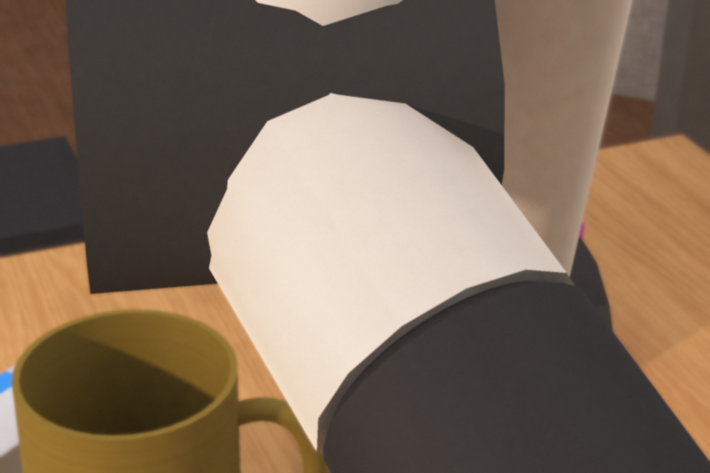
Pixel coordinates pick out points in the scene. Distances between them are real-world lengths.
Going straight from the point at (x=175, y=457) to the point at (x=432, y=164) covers thirty-four centimetres.
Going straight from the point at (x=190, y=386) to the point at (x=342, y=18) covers forty centimetres.
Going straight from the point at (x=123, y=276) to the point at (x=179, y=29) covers five centimetres.
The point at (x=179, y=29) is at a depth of twenty-six centimetres.
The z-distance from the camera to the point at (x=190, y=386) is sixty-five centimetres.
